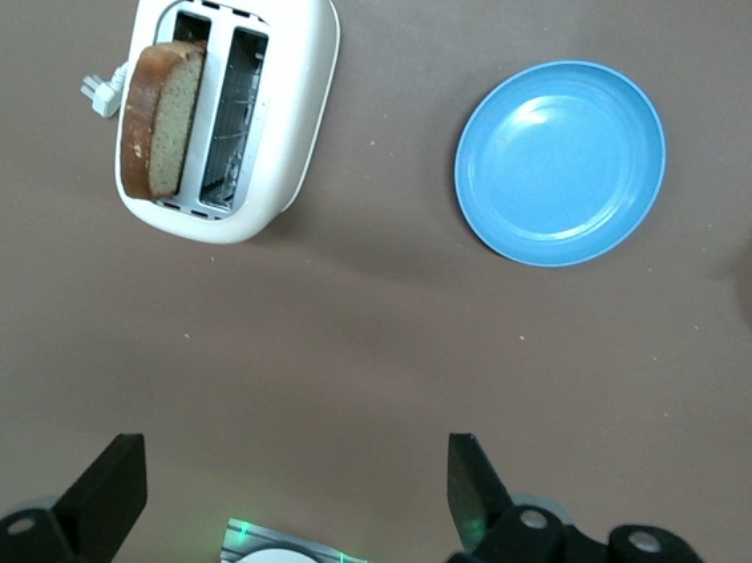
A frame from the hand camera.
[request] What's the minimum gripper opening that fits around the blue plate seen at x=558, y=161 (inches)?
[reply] Roughly 7.8in.
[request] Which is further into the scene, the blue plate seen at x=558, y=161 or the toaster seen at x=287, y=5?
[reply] The blue plate.
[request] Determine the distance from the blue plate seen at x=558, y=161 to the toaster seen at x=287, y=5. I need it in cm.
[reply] They're about 31.1cm apart.
